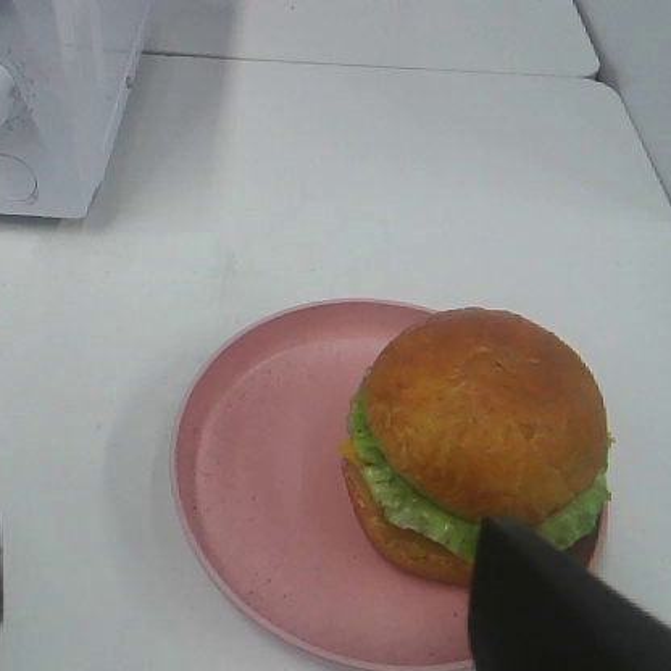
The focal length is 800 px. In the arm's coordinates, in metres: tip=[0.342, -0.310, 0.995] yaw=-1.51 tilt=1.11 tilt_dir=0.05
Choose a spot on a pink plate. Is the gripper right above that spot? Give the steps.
Pink plate: at (262, 468)
Spot straight below the gripper: below the image
Offset right in the image ≈ 0.021 m
Offset up in the image ≈ 0.176 m
Image right, in the arm's axes = (cos(yaw), sin(yaw)) = (cos(-1.51), sin(-1.51)) = (0.061, -0.998)
Image up, in the arm's axes = (-sin(yaw), cos(yaw)) = (0.998, 0.061)
Move = offset right × image right + offset up × image up = 0.021 × (0.061, -0.998) + 0.176 × (0.998, 0.061) = (0.177, -0.010) m
New position = tip + move = (0.342, -0.310) + (0.177, -0.010) = (0.519, -0.320) m
Length of the move = √(0.177² + (-0.010)²) = 0.177 m
Lined up (within 0.02 m)? 0.177 ≥ 0.02, so no
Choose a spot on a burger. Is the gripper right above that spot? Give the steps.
Burger: at (479, 437)
Spot straight below the gripper: below the image
Offset right in the image ≈ 0.100 m
Offset up in the image ≈ 0.133 m
Image right, in the arm's axes = (cos(yaw), sin(yaw)) = (cos(-1.51), sin(-1.51)) = (0.061, -0.998)
Image up, in the arm's axes = (-sin(yaw), cos(yaw)) = (0.998, 0.061)
Move = offset right × image right + offset up × image up = 0.100 × (0.061, -0.998) + 0.133 × (0.998, 0.061) = (0.139, -0.092) m
New position = tip + move = (0.342, -0.310) + (0.139, -0.092) = (0.481, -0.402) m
Length of the move = √(0.139² + (-0.092)²) = 0.167 m
Lined up (within 0.02 m)? 0.167 ≥ 0.02, so no
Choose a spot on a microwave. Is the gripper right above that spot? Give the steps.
Microwave: at (37, 97)
Spot straight below the gripper: below the image
Offset right in the image ≈ -0.104 m
Offset up in the image ≈ 0.351 m
Image right, in the arm's axes = (cos(yaw), sin(yaw)) = (cos(-1.51), sin(-1.51)) = (0.061, -0.998)
Image up, in the arm's axes = (-sin(yaw), cos(yaw)) = (0.998, 0.061)
Move = offset right × image right + offset up × image up = -0.104 × (0.061, -0.998) + 0.351 × (0.998, 0.061) = (0.344, 0.125) m
New position = tip + move = (0.342, -0.310) + (0.344, 0.125) = (0.686, -0.185) m
Length of the move = √(0.344² + 0.125²) = 0.366 m
Lined up (within 0.02 m)? 0.366 ≥ 0.02, so no
